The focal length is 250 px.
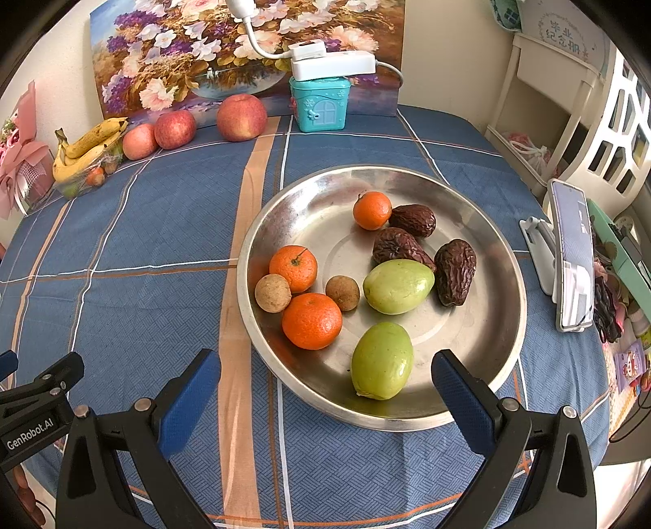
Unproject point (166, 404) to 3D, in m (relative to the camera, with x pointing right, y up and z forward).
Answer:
(-0.052, -0.041, 0.063)

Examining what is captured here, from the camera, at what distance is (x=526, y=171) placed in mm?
332

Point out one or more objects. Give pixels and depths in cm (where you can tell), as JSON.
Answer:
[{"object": "stand", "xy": [570, 260]}, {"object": "steel plate", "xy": [502, 326], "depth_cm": 16.4}]

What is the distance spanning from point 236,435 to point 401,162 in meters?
0.333

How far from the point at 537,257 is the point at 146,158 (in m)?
0.595

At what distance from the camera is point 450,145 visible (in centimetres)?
32.9

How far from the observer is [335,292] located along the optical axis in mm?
178

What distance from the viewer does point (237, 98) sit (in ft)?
0.903

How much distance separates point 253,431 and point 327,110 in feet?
1.262

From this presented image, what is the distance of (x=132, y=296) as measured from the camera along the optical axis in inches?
7.46

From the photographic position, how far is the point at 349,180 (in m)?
0.233

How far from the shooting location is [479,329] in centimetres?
17.7

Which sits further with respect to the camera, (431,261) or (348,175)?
(348,175)

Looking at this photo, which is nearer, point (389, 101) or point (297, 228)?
point (297, 228)

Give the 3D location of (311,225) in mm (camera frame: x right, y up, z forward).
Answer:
(-12, 50, 226)

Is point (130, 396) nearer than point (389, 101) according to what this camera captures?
Yes

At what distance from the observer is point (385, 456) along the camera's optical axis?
132 mm

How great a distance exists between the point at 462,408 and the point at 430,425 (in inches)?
2.29
